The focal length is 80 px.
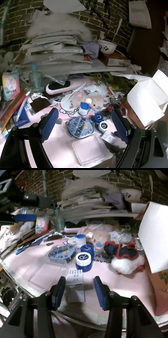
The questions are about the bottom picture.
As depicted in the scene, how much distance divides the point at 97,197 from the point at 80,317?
18.42 inches

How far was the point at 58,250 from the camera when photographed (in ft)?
0.61

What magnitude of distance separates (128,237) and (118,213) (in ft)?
0.32

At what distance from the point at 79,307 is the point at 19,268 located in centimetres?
19.4

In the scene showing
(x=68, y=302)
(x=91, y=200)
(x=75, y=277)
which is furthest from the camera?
(x=91, y=200)

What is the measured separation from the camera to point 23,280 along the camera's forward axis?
0.13 meters

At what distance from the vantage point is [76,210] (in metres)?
0.34

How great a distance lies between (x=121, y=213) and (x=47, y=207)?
0.27m

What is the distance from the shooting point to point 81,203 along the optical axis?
337 millimetres

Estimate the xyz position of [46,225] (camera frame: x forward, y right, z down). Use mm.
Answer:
(347, -186, -145)

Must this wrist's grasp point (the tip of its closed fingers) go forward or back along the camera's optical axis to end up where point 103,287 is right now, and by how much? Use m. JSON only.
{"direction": "back", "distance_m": 0.045}

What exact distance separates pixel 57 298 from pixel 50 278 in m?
0.08

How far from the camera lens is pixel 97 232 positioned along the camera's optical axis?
0.710ft

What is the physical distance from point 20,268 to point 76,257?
0.17 metres

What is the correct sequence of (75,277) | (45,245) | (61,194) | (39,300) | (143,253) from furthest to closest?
(61,194)
(45,245)
(143,253)
(75,277)
(39,300)

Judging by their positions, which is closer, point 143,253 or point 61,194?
point 143,253

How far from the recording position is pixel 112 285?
4.73 inches

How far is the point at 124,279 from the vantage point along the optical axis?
127mm

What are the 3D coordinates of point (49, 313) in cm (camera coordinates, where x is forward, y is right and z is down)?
(4.7, -2.8, 4.8)

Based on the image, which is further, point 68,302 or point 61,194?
point 61,194

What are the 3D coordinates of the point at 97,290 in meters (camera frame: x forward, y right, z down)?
(0.089, 0.017, 0.045)

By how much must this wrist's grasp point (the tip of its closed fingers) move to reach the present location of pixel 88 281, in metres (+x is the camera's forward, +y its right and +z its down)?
(0.005, 0.013, 0.006)

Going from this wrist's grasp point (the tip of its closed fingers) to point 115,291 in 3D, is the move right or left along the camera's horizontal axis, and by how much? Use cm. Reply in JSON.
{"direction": "right", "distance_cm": 5.7}

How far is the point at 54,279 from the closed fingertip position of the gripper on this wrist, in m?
0.05

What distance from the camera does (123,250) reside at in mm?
124

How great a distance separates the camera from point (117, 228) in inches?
11.84

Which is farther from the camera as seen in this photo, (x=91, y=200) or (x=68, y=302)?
(x=91, y=200)
